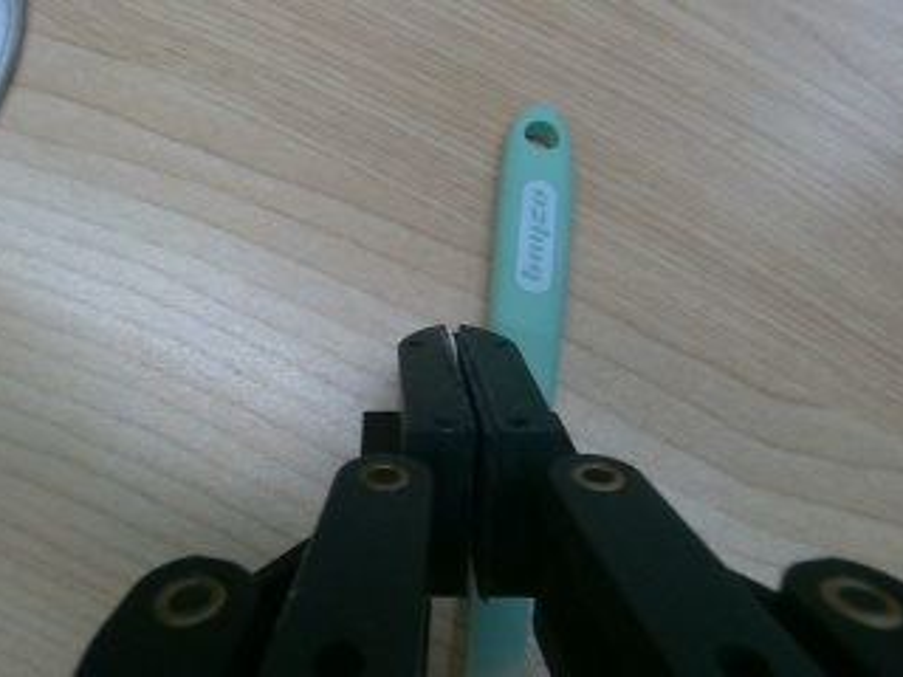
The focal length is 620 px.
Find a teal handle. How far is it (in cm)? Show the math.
Location: (531, 249)
Edges: (496, 249), (569, 255)
Size in the image = sqrt((569 - 496)^2 + (255 - 249)^2) = 73 px
Real size: about 1.5 cm
Depth = focal length * real size / size in the image = 620 * 1.5 / 73 = 12.7 cm
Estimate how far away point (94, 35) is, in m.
0.134
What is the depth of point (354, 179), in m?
0.129
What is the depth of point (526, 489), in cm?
7.4
